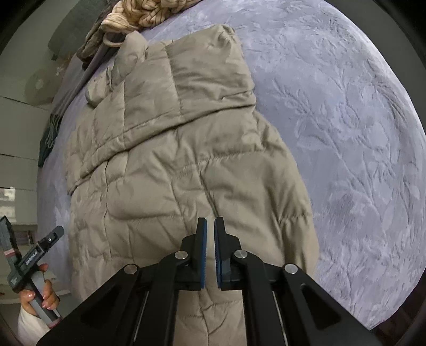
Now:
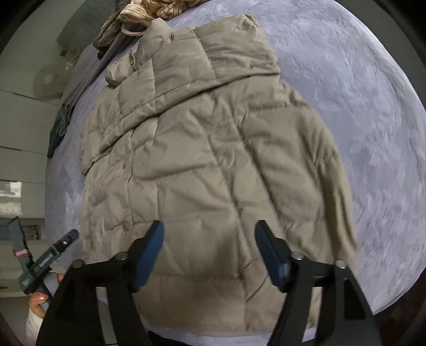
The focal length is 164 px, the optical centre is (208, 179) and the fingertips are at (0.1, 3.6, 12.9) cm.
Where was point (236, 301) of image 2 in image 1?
[200, 333]
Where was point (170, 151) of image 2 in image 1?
[136, 196]
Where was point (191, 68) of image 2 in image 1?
[156, 100]
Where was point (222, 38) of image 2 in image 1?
[192, 60]
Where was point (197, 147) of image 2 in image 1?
[160, 194]
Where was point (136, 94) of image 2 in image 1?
[108, 123]
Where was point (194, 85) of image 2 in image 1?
[158, 122]
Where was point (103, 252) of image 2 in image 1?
[90, 276]
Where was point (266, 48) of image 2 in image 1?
[240, 72]
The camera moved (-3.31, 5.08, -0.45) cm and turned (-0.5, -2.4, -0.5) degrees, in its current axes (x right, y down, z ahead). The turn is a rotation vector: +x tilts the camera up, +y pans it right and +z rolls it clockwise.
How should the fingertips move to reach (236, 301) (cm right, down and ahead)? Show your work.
Match in image 1: (200, 333)
Lens distortion: too large to triangulate
Depth by eye ≈ 12.7 cm
Right of the camera ≈ 2.8 cm
Down from the camera ≈ 12.1 cm
From the fingertips = (right, down, depth) - fingertips = (2.8, 12.1, 12.7) - (0.1, 3.6, 12.9) = (2.7, 8.5, -0.2) cm
Is that point where the fingertips would close? no
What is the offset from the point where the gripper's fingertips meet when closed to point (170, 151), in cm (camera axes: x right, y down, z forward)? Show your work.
Match in image 1: (136, 196)
Lens distortion: small
Without the rotation = (136, 196) rotated by (0.5, 2.4, 0.5) degrees = (144, 194)
Disparity in y = 194 - 151 = 43 px
Pixels from centre = 194 - 179 = 15 px
Depth = (focal length · move down - pixels from centre · move ahead) / disparity = (164 · 5.08 - 15 · (-0.45)) / 43 = (833.12 - (-6.75)) / 43 = 839.87 / 43 = 19.5 cm
Right of the camera = (x - centre x) · depth / focal length = (170 - 208) · 19.5 / 164 = -4.5 cm
Down from the camera = (y - centre y) · depth / focal length = (151 - 179) · 19.5 / 164 = -3.3 cm
From the fingertips = (right, down, depth) - fingertips = (-4.5, -3.3, 19.5) - (0.1, 3.6, 12.9) = (-4.6, -6.9, 6.6) cm
Is that point where the fingertips would close? no
